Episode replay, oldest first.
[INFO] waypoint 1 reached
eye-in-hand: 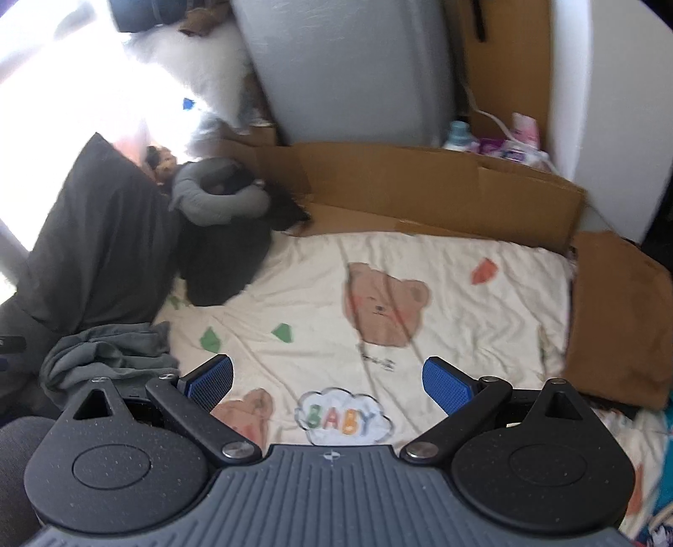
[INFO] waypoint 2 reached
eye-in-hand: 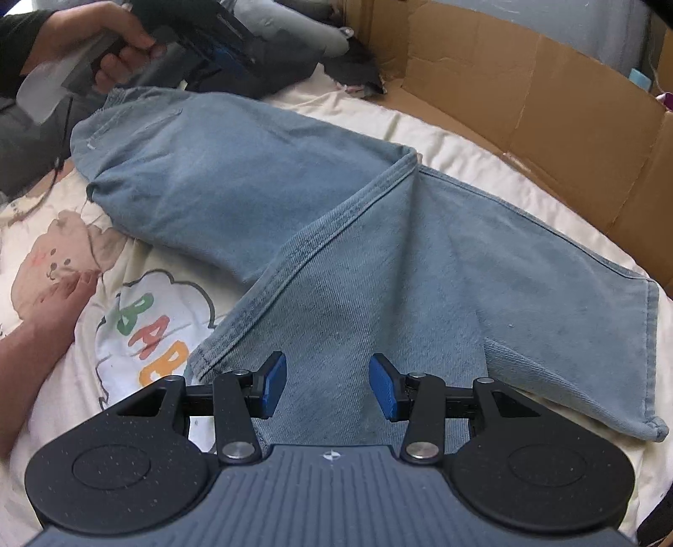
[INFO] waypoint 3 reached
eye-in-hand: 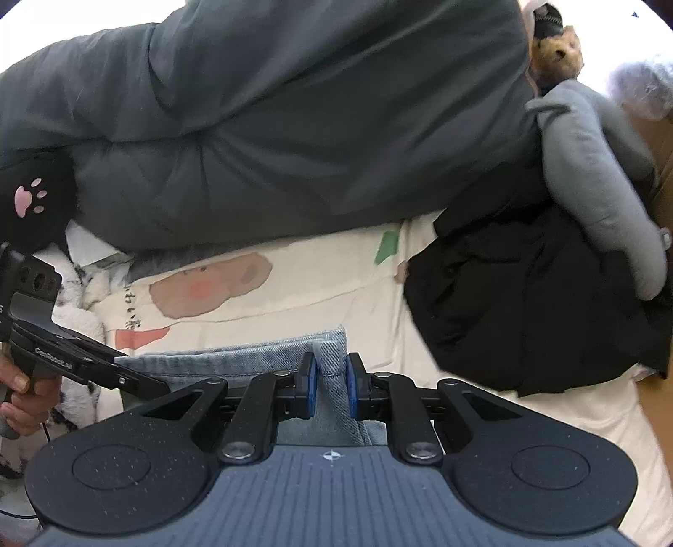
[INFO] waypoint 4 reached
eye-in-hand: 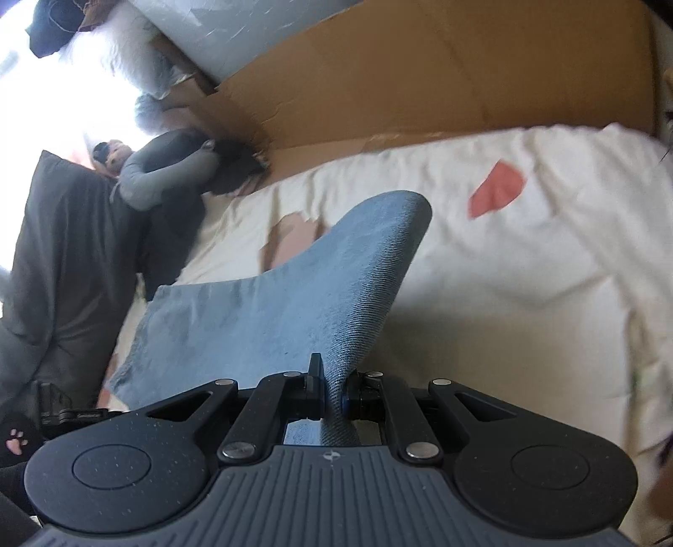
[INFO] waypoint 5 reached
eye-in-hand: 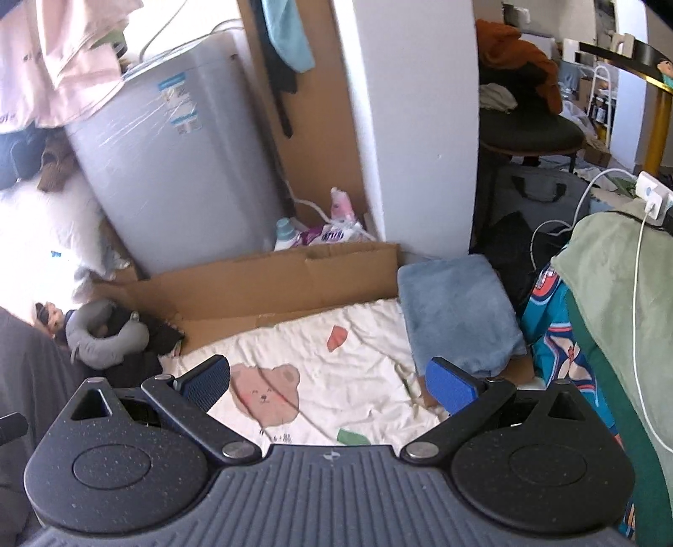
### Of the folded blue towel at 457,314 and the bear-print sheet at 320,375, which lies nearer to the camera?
the folded blue towel

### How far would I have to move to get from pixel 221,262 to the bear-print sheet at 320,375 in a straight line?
~412 mm

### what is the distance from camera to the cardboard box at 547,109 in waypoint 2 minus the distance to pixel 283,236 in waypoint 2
~47 mm

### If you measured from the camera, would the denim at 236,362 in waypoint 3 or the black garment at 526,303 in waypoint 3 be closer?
the denim

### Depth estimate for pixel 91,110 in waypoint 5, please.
~505 mm

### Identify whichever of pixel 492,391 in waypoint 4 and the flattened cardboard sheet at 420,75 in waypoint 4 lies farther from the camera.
the flattened cardboard sheet at 420,75 in waypoint 4

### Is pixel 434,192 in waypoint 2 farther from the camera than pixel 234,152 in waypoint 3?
no

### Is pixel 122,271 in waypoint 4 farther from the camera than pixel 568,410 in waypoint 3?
yes

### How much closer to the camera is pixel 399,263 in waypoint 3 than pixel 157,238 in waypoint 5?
424 mm

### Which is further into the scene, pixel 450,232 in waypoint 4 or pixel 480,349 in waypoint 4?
pixel 450,232 in waypoint 4

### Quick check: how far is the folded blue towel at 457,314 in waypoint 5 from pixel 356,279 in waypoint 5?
~295 mm

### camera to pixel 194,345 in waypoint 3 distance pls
~372 mm

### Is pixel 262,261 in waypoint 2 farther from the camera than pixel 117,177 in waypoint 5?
no

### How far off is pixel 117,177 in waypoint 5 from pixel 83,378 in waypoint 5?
~606 mm

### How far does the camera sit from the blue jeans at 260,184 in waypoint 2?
~321 mm

